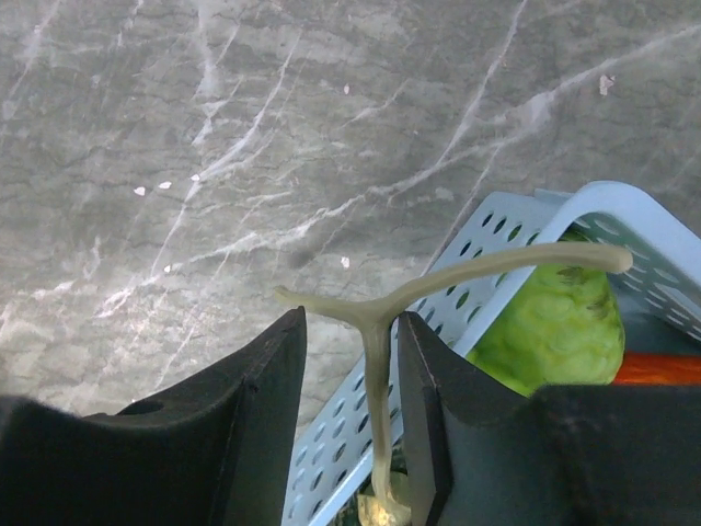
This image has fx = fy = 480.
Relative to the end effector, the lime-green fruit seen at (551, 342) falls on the right.
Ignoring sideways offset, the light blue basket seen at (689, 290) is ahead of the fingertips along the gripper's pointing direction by 12 mm.
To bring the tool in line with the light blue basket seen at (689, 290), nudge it right.
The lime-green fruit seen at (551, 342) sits 160 mm from the camera.
